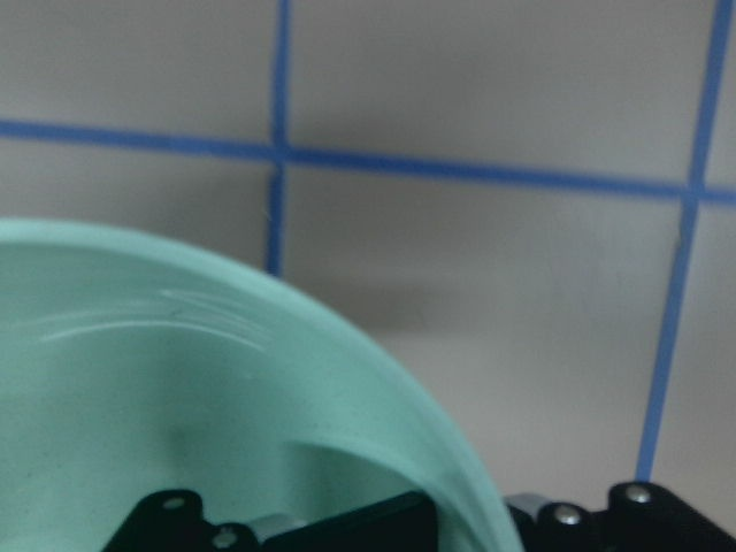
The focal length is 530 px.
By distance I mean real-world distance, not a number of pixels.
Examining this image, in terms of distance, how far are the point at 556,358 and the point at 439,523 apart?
0.232m

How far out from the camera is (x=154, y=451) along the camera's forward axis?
191 mm

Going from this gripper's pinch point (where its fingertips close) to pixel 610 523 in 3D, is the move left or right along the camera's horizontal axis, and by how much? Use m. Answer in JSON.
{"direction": "right", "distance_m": 0.036}

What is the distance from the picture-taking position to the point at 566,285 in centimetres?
31.7

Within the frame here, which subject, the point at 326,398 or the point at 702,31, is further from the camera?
the point at 702,31

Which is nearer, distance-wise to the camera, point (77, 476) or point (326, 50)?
point (77, 476)

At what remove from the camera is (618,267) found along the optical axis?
314mm

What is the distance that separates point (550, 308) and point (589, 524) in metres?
0.225

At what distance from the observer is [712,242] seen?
1.016 ft

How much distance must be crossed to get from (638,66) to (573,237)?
101 mm

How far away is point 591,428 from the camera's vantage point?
13.02 inches

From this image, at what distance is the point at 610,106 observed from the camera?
30.0 cm

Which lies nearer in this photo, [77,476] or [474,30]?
[77,476]

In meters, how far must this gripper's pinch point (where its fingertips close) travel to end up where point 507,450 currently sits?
0.195

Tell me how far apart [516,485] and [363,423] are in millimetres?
204

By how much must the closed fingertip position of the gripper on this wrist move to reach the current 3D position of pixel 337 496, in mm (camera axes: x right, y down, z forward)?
(-24, 16, 20)

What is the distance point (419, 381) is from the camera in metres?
0.329

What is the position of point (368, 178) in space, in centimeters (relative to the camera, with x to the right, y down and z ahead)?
(-0.1, -5.8, 31.0)

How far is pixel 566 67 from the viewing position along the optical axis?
0.298 metres

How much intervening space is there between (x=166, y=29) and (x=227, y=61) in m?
0.038

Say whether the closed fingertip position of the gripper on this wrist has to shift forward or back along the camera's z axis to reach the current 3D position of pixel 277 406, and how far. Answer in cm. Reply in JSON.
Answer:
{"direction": "forward", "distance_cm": 3.1}

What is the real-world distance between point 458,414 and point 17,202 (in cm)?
29.2

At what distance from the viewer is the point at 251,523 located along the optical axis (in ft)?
0.369

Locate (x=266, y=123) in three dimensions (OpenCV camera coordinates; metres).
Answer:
(-0.060, -0.089, 0.307)

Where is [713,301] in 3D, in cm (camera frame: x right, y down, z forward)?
(20.3, 1.4, 31.5)
